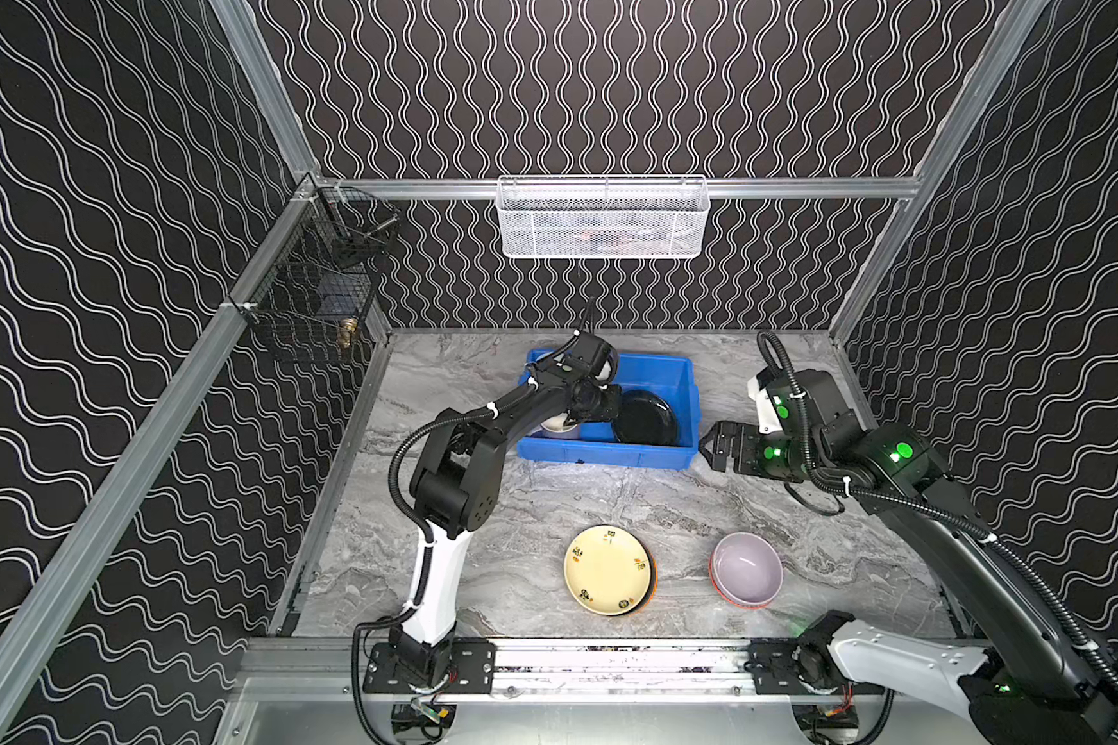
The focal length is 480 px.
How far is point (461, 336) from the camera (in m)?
1.22
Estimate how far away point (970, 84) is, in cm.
81.0
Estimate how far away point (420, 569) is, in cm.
60.8
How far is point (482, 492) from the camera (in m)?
0.56
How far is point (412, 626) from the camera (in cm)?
64.1
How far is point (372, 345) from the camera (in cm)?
124.9
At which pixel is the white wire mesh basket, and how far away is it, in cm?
(660, 224), 96.3 cm
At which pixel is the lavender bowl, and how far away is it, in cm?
(746, 569), 83.1 cm
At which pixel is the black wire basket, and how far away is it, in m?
(313, 301), 0.950 m
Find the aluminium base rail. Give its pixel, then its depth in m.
(484, 670), 0.751 m
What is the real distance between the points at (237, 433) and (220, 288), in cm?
22.3
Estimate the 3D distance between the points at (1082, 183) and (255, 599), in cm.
137.1
